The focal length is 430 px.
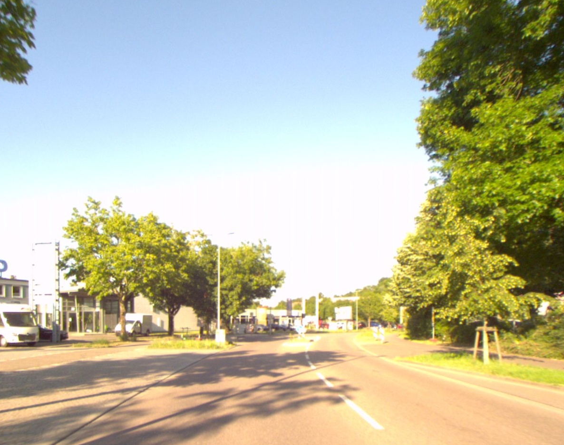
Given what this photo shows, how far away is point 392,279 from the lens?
37.0m

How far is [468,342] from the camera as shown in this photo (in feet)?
101

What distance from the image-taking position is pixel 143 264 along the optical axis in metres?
31.5

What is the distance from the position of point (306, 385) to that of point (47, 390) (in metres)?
6.70

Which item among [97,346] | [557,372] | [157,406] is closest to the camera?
[157,406]

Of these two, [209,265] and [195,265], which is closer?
[209,265]

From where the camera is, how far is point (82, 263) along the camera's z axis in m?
35.2

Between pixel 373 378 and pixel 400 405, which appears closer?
pixel 400 405

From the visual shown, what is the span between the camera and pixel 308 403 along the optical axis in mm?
8502

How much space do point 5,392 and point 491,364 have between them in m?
16.1

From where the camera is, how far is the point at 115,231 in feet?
97.0

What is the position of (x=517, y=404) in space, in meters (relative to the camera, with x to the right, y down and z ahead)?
(5.06, 3.90, 9.37)

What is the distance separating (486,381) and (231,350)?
56.3 feet

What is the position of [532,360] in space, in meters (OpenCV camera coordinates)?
(10.24, 5.71, 18.40)

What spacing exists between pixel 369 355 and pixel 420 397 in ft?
47.2

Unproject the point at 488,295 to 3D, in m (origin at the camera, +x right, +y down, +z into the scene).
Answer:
(6.68, 2.44, 14.99)

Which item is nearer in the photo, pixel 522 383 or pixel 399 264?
pixel 522 383

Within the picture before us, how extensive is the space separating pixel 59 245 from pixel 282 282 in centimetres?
3688

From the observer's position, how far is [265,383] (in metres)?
11.7

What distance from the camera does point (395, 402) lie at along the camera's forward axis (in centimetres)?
902

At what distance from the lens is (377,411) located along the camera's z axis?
8.06 meters

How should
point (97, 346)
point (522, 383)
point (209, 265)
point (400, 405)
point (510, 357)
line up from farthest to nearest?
point (209, 265)
point (97, 346)
point (510, 357)
point (522, 383)
point (400, 405)

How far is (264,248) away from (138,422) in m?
56.9
